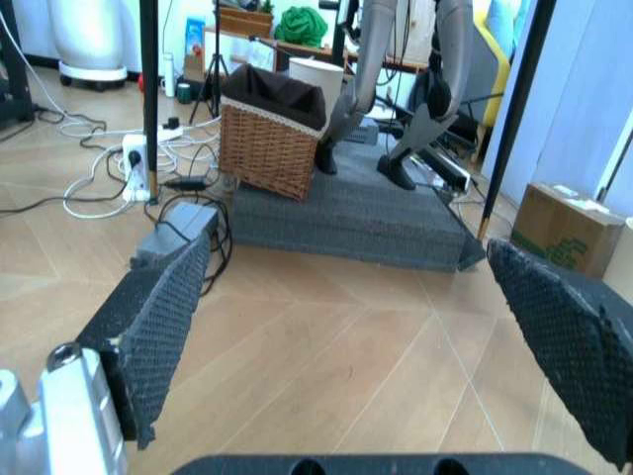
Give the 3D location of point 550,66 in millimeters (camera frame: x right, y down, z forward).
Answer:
(1127, -616, 1509)

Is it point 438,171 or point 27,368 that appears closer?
point 27,368

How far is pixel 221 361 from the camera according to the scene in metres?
0.69

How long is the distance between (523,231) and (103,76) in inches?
99.27

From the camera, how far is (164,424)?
0.57 meters

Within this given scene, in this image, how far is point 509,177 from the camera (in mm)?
1733

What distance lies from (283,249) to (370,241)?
285 mm

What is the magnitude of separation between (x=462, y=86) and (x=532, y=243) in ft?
1.92

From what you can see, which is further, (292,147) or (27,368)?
(292,147)

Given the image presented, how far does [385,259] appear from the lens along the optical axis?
107.2cm

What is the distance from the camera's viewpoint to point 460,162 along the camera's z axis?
211.9 cm

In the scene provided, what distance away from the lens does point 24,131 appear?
1457 mm

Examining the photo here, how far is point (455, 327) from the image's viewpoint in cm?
88.8

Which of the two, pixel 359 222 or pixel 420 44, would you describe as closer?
pixel 359 222

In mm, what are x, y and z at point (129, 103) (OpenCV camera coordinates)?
(-1181, -654, 2039)

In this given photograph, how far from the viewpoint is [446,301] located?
0.97 metres

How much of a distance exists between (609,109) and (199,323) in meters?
1.63
